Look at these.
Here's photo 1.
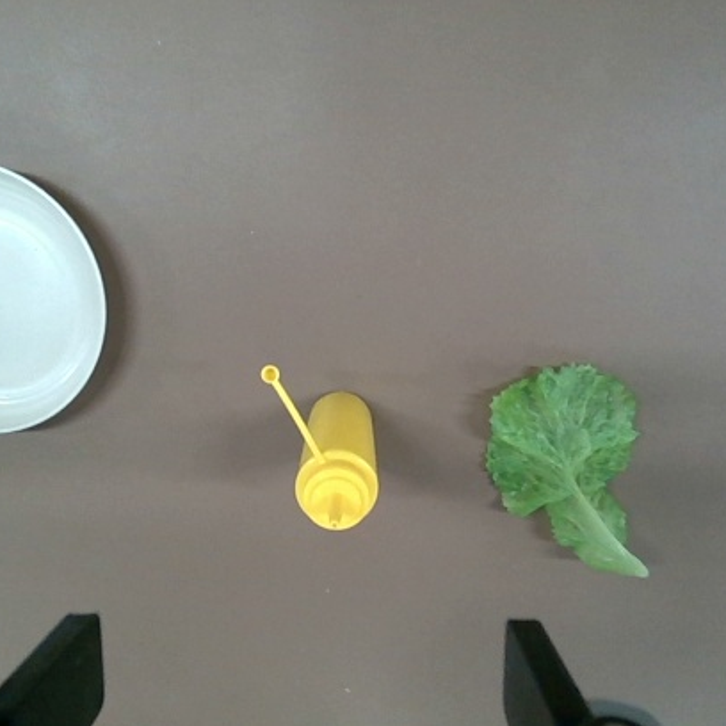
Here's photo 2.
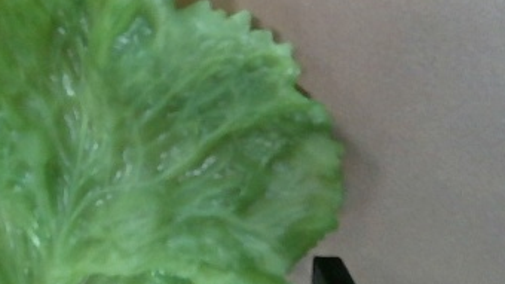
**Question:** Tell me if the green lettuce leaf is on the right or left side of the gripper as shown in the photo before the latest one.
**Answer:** Right.

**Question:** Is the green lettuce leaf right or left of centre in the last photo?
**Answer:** Left.

